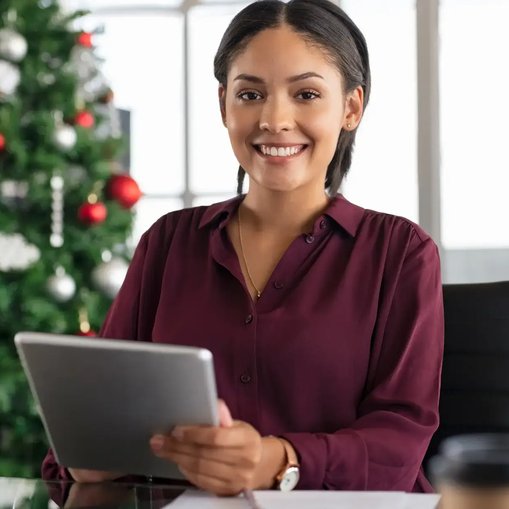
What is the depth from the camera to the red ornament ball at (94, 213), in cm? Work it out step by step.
Edges: (77, 213), (107, 213)
True size parallel to the image plane ≈ 9.8 cm
Apparent size = 107 - 77 = 30 px
Focal length ≈ 840 px
Distance = focal length × true size / apparent size = 840 × 9.8 / 30 = 274.4 cm
